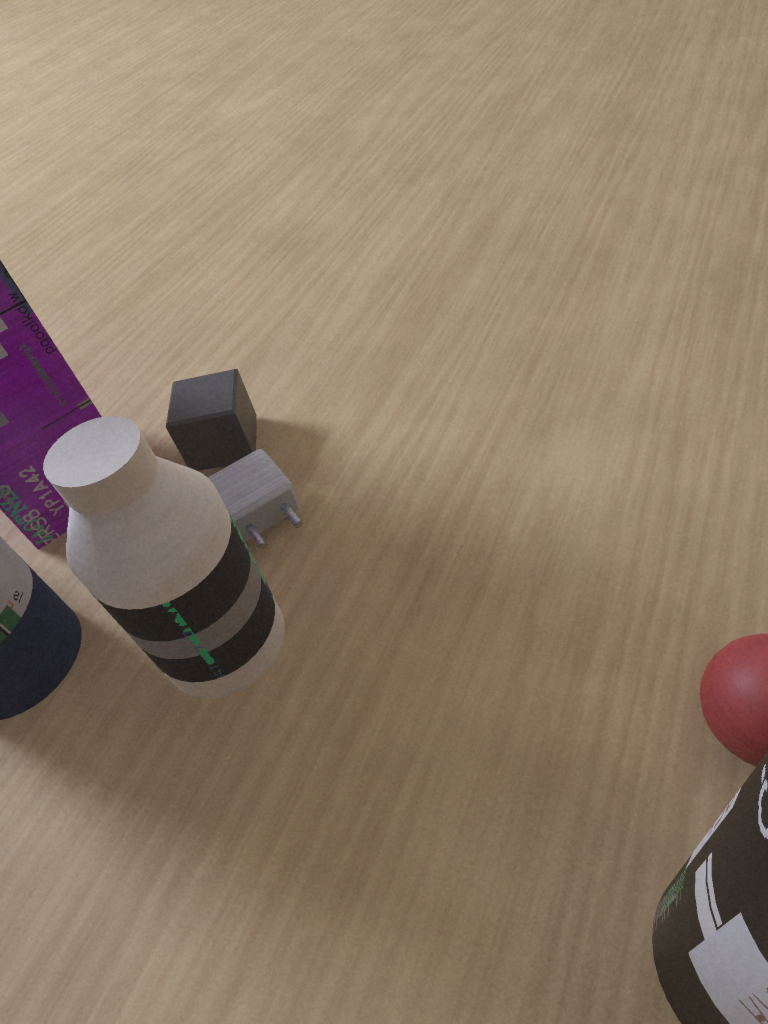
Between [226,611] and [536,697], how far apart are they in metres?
0.119

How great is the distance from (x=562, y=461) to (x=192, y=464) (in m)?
0.190

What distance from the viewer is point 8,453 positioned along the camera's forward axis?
30.6 centimetres

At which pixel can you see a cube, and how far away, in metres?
(212, 420), 0.334 metres

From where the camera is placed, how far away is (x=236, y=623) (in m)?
0.247

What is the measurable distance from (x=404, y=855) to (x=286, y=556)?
14.0 centimetres

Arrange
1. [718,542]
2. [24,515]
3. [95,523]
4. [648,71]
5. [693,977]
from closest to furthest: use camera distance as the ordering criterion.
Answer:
[693,977], [95,523], [718,542], [24,515], [648,71]

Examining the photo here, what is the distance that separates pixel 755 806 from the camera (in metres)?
0.107

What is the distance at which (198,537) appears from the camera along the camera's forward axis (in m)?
0.217

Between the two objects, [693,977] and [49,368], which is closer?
[693,977]

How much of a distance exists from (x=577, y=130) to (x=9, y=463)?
1.649 feet

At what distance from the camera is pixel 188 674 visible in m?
0.256

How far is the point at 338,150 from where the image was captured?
1.980 ft

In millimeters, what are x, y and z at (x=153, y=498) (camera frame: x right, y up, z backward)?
(-72, 4, -208)

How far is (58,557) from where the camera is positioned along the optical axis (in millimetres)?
337

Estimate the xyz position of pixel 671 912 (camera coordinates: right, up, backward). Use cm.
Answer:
(7.2, -10.1, -16.8)

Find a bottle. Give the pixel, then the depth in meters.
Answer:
[164, 559], 0.211 meters

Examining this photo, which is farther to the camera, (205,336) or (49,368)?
(205,336)

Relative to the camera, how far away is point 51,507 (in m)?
0.334
